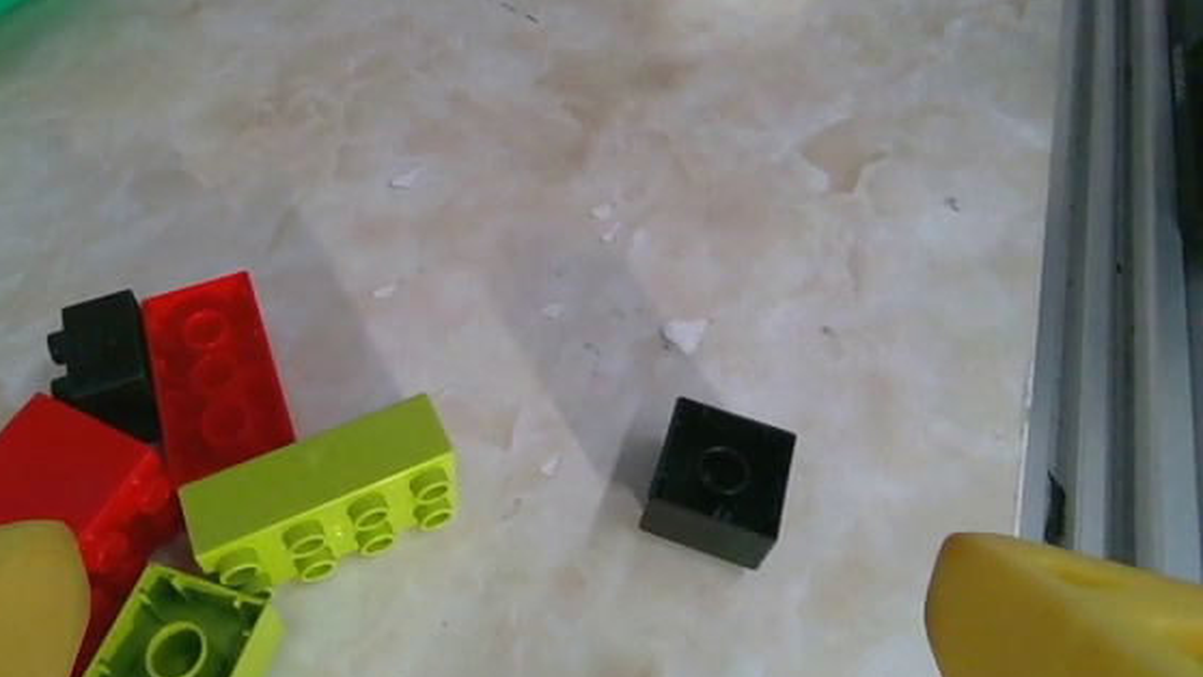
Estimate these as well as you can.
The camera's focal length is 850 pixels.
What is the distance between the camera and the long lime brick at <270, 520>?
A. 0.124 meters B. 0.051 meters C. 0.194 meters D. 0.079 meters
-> C
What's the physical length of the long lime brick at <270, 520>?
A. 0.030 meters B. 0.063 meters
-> B
